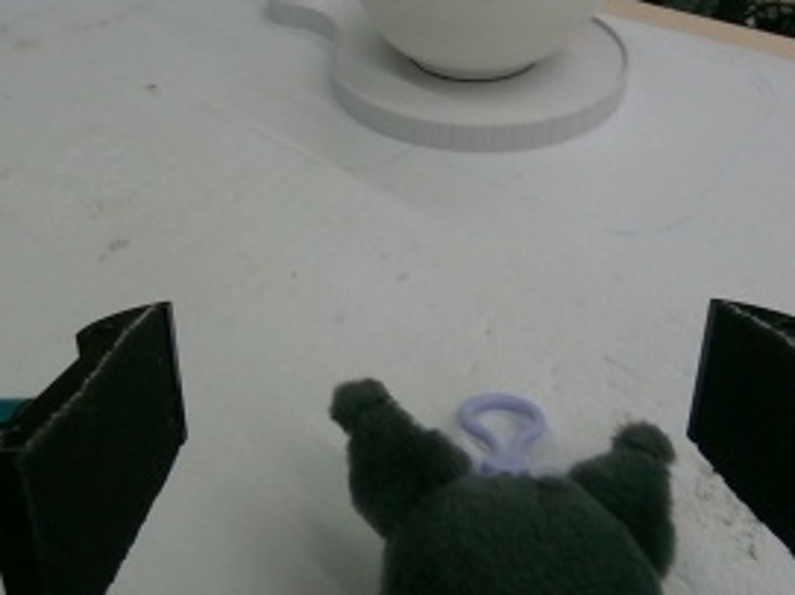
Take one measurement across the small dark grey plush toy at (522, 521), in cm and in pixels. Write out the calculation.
True span ≈ 7.2 cm
Endpoints: (371, 521), (670, 521)
Apparent span = 670 − 371 = 299 px
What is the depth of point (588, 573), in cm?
12.5
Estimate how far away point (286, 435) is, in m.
0.209
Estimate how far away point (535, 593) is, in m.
0.121
